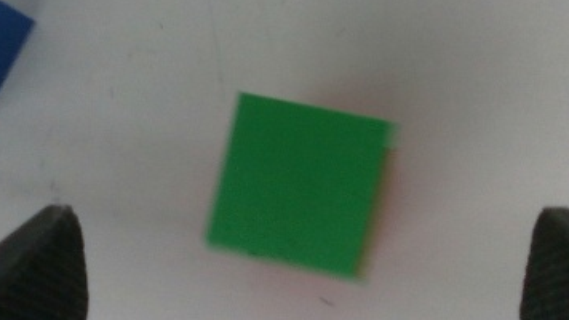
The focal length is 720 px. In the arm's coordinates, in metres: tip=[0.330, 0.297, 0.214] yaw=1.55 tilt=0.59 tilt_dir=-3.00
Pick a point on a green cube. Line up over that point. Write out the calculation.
Green cube: at (304, 162)
Going straight down, the gripper lands at: (322, 255)
Error right in the picture: about -0.006 m
Error up in the picture: about 0.027 m
Picture right, in the arm's axes = (cos(yaw), sin(yaw)) = (cos(1.55), sin(1.55)) = (0.021, 1.000)
Picture up, in the arm's axes = (-sin(yaw), cos(yaw)) = (-1.000, 0.021)
Move = error right * picture right + error up * picture up = -0.006 * (0.021, 1.000) + 0.027 * (-1.000, 0.021) = (-0.027, -0.005) m
Goal = tip + move = (0.330, 0.297) + (-0.027, -0.005) = (0.303, 0.292) m
Distance to move = sqrt((-0.027)^2 + (-0.005)^2) = 0.027 m
Lined up already (within 0.02 m)? 0.027 >= 0.02, so no
